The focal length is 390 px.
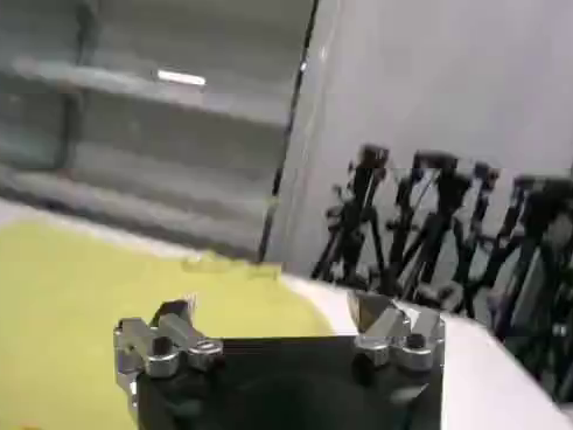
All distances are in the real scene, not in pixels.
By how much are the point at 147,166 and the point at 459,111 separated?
120.7cm

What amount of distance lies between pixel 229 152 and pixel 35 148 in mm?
704

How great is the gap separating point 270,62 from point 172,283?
1.183m

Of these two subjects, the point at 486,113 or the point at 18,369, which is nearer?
the point at 18,369

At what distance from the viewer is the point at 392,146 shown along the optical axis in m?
1.569

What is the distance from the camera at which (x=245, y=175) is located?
4.931 feet

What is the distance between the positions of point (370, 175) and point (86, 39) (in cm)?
123.9

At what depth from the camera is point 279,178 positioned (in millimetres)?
1005

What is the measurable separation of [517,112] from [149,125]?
143.3 cm

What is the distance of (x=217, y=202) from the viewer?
44.85 inches

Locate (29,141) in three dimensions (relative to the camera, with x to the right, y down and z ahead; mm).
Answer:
(-912, -259, 1322)

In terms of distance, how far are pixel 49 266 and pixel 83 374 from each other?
0.187m

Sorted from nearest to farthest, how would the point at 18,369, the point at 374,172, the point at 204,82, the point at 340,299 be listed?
the point at 18,369 < the point at 340,299 < the point at 374,172 < the point at 204,82

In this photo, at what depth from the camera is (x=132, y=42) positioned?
1.475 m

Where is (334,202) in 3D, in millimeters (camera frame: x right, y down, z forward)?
(197, -50, 1630)

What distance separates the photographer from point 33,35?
4.158 ft

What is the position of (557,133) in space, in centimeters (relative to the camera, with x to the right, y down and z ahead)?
(103.9, -31.1, 153.1)

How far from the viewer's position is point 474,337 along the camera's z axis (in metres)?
0.451

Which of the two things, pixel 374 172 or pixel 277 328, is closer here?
pixel 277 328

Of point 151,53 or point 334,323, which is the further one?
point 151,53

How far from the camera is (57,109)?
1.447m

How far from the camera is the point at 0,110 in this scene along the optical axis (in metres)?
1.175

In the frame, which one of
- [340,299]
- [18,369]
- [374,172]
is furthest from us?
[374,172]
